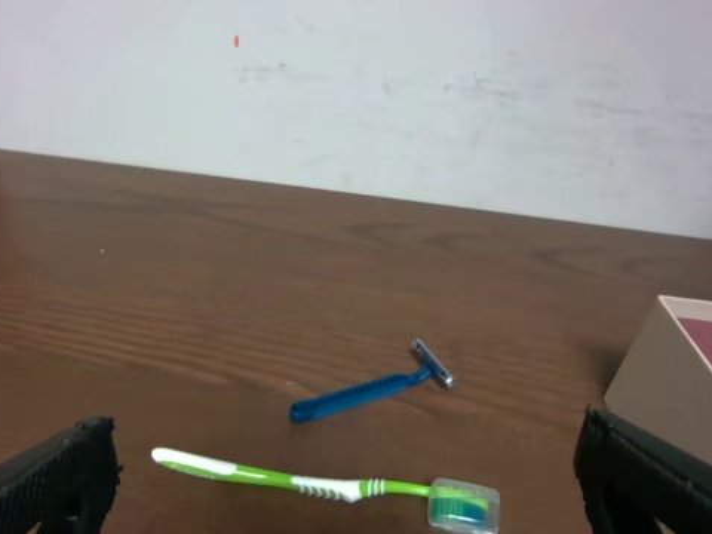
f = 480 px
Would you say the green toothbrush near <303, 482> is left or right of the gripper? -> left
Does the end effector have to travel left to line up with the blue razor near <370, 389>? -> Nope
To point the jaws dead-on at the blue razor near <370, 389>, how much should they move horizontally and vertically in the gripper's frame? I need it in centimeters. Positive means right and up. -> (2.4, -14.5)
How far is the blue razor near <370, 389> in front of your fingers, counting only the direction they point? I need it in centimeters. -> 18.6
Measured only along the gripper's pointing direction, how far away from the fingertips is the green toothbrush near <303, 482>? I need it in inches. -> 4.4
